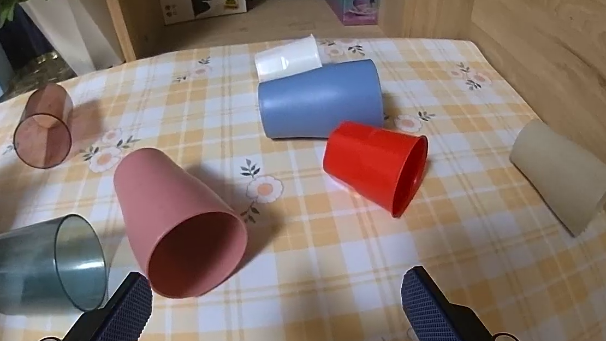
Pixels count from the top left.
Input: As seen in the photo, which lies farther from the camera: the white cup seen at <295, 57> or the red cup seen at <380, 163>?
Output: the white cup
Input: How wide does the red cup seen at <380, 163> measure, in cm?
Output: 5.1 cm
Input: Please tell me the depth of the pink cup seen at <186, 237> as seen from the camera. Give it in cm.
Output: 24.1 cm
